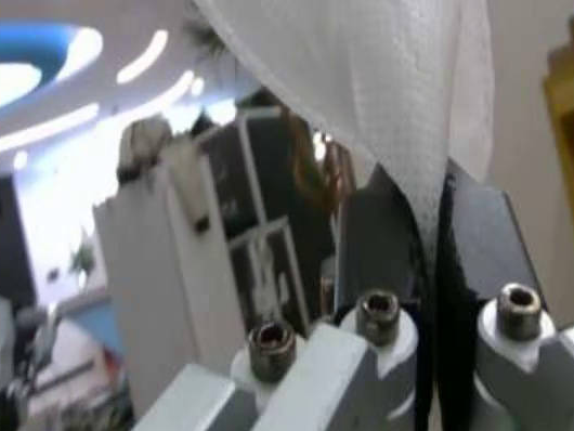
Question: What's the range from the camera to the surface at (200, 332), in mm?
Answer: About 2243mm

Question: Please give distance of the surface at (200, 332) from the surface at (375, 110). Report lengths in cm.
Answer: About 218.7cm

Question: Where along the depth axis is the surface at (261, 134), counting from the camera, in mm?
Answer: About 3391mm

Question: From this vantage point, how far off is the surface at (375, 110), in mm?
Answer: About 118mm

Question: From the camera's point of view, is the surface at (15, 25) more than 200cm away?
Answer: Yep

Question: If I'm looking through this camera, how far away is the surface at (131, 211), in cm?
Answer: About 236.4cm

